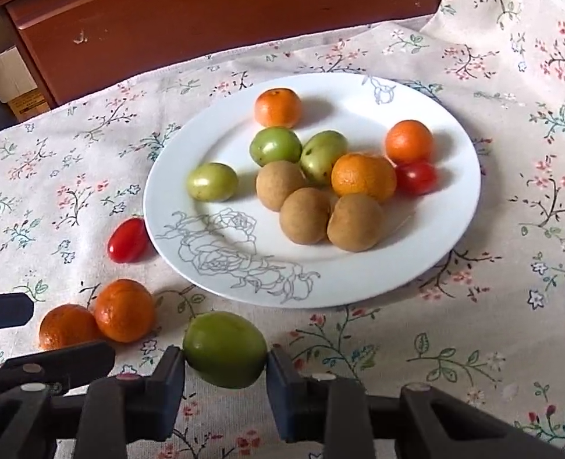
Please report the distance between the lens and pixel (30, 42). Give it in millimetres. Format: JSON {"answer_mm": 347}
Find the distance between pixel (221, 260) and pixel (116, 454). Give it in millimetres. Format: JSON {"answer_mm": 165}
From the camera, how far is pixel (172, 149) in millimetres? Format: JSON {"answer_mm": 294}
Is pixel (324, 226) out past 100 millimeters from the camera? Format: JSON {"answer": true}
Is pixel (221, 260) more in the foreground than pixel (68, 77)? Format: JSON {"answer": true}
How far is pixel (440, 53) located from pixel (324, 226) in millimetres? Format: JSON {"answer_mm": 225}
